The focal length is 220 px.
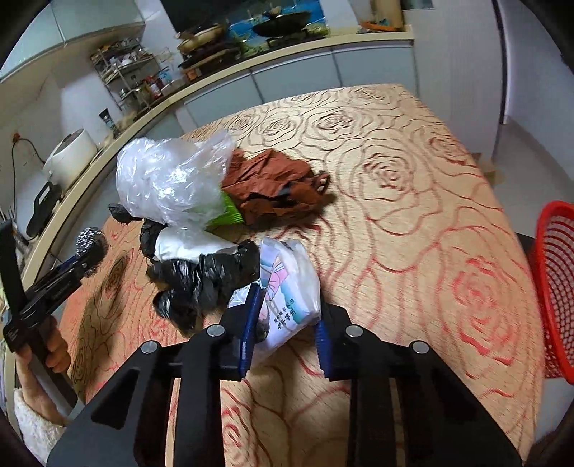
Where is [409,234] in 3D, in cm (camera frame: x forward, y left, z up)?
(14.9, -9.3, 0.1)

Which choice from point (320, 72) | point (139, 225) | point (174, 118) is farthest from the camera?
point (174, 118)

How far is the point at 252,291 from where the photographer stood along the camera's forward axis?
10.8cm

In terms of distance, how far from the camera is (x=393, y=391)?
9.1cm

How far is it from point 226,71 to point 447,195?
1.00 m

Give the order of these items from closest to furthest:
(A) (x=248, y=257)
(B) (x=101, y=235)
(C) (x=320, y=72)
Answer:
(A) (x=248, y=257) → (B) (x=101, y=235) → (C) (x=320, y=72)

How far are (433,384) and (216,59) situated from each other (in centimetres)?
129.9

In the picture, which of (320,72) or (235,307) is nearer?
(235,307)

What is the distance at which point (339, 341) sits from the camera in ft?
0.25

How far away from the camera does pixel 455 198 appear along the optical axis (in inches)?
5.92

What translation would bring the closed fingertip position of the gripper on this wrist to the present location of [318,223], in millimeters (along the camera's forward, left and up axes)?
(54, -26, 46)

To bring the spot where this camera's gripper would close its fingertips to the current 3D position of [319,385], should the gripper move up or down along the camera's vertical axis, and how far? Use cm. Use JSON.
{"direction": "down", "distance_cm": 5.1}

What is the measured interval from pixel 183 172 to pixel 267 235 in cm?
9.0

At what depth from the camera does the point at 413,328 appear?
109mm

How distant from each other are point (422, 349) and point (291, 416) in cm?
8.8

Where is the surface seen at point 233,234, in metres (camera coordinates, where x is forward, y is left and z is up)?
(0.209, 0.050, 0.002)

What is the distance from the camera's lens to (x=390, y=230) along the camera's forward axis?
15.7cm

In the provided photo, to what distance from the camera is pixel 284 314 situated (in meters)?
0.09

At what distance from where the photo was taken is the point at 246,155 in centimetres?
30.5

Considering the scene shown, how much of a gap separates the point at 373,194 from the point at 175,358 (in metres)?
0.19

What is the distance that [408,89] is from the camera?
29.32 inches

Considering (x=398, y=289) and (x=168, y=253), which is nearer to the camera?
(x=398, y=289)

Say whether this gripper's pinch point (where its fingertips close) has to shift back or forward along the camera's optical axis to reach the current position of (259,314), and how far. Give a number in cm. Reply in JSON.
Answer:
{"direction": "back", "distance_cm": 2.4}

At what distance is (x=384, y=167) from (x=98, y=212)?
0.74 metres

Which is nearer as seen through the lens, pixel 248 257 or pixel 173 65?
pixel 248 257

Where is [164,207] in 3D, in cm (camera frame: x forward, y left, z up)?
(14.4, 8.8, 2.1)

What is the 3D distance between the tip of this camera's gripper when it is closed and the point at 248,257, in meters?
0.04
